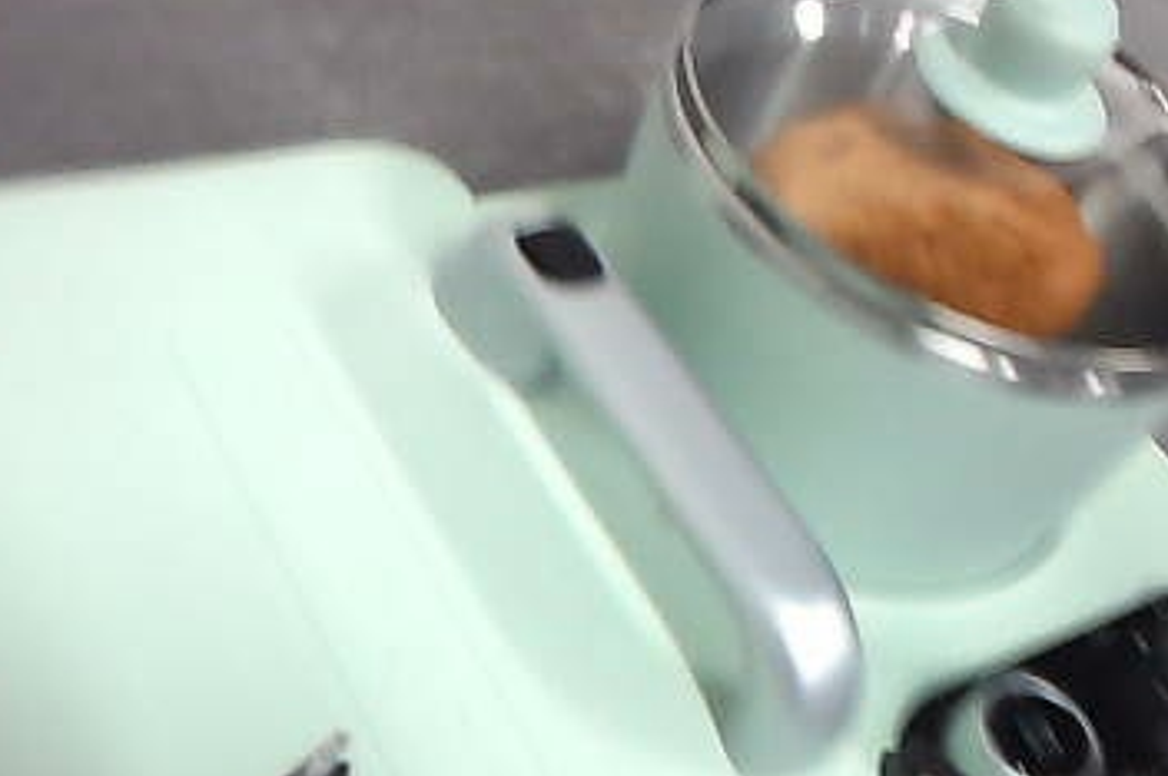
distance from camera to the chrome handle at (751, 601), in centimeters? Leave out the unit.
28.4

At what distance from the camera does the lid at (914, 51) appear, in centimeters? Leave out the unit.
36.0

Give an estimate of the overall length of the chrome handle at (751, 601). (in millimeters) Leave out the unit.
133

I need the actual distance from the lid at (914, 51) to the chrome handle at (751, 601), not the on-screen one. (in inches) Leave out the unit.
6.0

